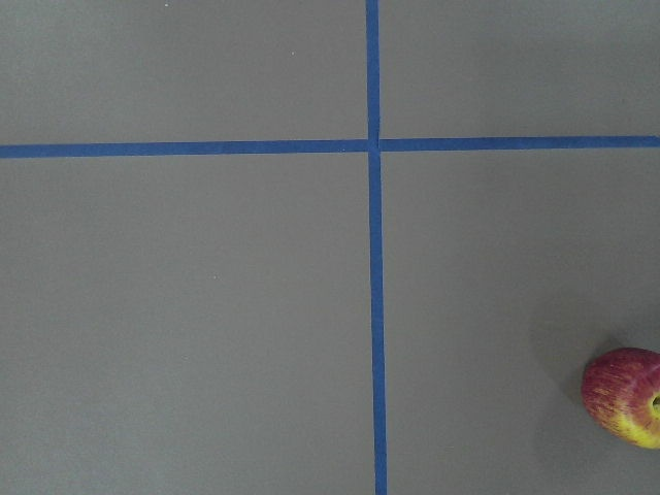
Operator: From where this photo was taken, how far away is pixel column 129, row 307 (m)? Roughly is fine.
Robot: 0.37
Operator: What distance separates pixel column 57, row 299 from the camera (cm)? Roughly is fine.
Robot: 37
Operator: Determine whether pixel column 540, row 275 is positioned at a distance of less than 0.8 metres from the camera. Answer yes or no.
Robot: Yes
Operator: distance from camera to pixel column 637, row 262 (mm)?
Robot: 390
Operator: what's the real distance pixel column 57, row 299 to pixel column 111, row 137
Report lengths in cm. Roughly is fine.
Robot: 13
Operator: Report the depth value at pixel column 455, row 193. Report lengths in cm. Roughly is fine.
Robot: 38
